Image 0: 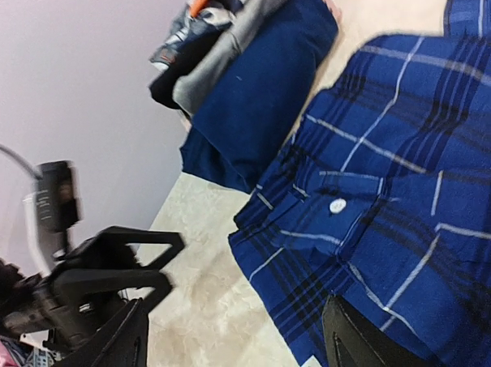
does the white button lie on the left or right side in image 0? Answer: Right
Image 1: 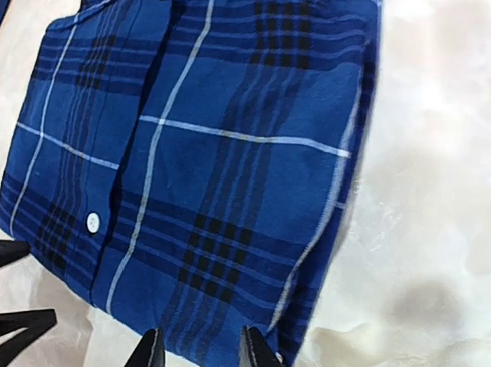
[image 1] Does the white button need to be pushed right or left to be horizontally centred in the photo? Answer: Right
